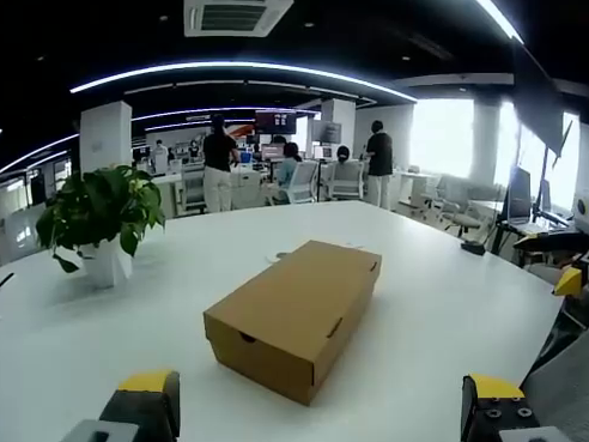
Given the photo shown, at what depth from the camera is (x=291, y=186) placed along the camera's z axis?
2.87m

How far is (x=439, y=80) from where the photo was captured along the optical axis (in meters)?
3.54

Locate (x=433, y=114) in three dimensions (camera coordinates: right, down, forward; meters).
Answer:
(2.755, -2.322, 4.311)

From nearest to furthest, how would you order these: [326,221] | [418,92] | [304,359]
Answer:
[304,359]
[326,221]
[418,92]

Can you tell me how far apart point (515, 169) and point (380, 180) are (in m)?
2.80

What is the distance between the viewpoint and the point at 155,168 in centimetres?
470.9

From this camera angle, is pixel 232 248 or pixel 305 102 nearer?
pixel 232 248

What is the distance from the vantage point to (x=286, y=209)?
3.872 ft

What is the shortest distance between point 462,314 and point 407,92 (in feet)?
18.02

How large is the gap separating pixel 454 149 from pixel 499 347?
4851mm

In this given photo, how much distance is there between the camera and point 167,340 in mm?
349

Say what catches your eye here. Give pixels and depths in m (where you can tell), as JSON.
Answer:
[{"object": "round white table", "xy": [431, 319], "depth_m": 0.394}, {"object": "potted green plant", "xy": [101, 217]}, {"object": "closed brown cardboard shoe box", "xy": [296, 315], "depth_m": 0.285}]

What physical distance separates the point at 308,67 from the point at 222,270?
4290 mm

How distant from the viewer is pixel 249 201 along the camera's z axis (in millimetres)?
3129

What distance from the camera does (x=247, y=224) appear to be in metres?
0.95

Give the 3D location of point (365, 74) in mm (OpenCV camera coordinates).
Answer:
(1260, -2884, 4166)

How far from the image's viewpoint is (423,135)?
458.9 centimetres

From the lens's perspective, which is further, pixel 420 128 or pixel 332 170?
pixel 420 128
